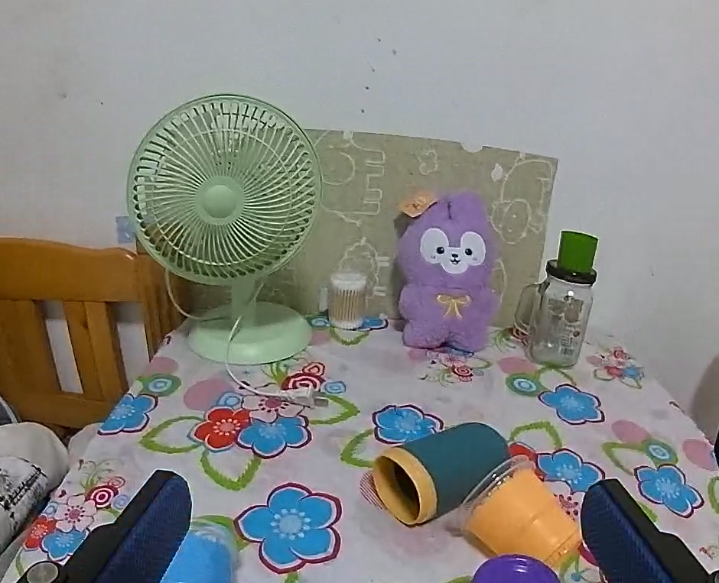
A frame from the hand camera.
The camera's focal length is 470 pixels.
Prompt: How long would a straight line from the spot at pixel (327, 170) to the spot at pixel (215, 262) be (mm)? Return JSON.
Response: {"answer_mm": 252}

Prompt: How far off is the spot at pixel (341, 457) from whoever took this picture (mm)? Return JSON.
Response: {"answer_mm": 424}

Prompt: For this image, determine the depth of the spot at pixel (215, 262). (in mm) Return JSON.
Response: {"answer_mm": 510}

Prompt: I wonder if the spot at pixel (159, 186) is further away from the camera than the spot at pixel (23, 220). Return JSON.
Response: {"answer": false}

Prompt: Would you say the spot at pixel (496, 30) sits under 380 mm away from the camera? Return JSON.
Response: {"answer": false}

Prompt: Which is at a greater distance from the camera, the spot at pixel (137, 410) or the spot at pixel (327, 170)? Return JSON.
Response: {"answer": "spot at pixel (327, 170)"}

